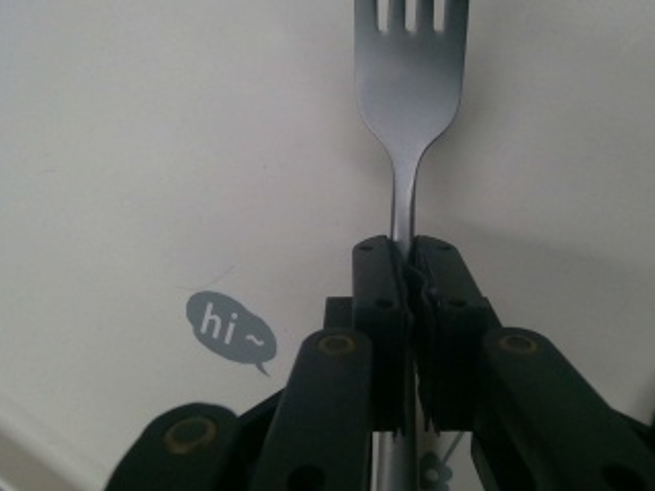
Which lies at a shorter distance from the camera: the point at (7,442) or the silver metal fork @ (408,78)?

The silver metal fork @ (408,78).

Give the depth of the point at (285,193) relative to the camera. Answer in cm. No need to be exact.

13 centimeters.

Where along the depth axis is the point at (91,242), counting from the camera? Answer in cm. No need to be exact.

15 centimeters.

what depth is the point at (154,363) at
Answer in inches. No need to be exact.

6 inches.

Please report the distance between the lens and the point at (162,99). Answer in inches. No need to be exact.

6 inches.

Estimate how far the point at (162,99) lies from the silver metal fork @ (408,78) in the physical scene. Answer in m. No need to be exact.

0.08 meters.

